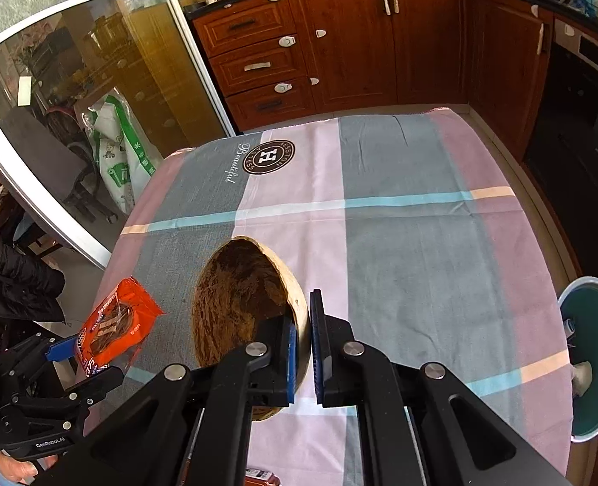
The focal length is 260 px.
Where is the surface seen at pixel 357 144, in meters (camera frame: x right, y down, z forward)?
(0.084, -0.140, 0.348)

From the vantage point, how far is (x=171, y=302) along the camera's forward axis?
0.27m

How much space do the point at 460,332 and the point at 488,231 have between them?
0.385ft

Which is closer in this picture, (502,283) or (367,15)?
(502,283)

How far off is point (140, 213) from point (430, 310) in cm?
44.0

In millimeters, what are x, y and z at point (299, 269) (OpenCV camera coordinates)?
(1, 27, 258)

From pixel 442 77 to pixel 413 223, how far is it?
1.17 m

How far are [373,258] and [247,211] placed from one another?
165mm

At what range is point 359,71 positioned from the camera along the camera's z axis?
38.25 inches

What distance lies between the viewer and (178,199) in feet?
1.23

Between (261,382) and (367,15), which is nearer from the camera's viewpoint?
(261,382)

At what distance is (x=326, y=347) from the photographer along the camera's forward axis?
0.08 meters

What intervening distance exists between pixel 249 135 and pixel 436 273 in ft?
1.22

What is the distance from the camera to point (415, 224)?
25.5 cm

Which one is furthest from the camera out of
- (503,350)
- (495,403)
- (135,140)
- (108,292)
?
(135,140)

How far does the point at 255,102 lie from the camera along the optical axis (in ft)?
3.66

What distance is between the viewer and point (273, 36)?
0.84m

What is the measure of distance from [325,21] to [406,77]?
1.519ft

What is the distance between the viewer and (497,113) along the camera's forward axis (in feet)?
2.58

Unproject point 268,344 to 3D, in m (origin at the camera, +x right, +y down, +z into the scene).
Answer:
(-0.010, 0.033, 0.080)

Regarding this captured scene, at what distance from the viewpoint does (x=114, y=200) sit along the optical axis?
879 mm

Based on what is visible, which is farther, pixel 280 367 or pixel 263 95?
pixel 263 95

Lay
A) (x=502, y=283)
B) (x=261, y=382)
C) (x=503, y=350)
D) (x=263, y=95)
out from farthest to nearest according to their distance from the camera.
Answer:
1. (x=263, y=95)
2. (x=502, y=283)
3. (x=503, y=350)
4. (x=261, y=382)
